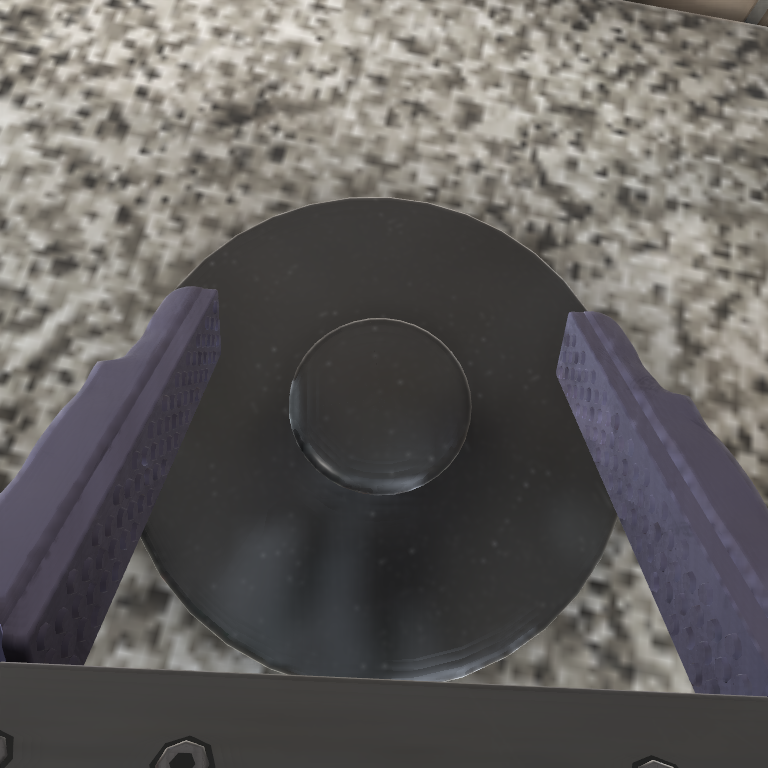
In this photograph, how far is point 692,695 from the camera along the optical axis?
0.063 meters

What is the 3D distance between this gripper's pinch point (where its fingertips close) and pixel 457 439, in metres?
0.038

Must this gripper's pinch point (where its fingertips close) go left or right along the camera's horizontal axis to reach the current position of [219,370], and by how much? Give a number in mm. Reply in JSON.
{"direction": "left", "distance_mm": 49}

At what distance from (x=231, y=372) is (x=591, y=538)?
0.111 m

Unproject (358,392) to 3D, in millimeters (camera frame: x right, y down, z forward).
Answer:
(-7, 2, 190)

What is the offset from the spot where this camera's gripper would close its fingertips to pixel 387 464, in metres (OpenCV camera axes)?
(-0.001, 0.033, 0.017)

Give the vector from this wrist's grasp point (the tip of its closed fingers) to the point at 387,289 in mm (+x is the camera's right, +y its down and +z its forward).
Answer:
(-1, -16, 47)

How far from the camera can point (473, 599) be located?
18.8 centimetres

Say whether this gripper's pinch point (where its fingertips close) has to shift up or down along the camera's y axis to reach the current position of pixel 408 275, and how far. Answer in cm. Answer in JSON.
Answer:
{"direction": "up", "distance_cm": 2.1}

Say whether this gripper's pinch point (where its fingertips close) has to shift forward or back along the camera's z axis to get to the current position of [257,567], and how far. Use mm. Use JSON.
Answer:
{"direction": "forward", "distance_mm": 20}

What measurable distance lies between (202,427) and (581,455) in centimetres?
10.8

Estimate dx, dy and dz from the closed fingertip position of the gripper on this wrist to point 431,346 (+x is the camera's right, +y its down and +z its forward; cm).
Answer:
(1.1, 0.2, 2.8)

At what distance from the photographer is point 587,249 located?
252 mm

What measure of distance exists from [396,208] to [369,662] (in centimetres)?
13.5

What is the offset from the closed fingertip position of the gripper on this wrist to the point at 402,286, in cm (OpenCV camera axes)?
(0.4, -1.7, 4.8)

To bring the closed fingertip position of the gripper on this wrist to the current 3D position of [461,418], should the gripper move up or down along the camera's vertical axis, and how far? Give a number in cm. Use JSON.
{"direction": "down", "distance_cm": 2.2}

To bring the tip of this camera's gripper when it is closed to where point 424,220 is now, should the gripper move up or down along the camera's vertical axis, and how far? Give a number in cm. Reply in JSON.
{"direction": "up", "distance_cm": 4.0}

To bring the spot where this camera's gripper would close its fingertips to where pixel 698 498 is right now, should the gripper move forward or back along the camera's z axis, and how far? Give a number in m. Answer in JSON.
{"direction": "back", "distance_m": 0.063}

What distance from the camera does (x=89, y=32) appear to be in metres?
0.272

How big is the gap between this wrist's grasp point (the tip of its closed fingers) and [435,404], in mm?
31
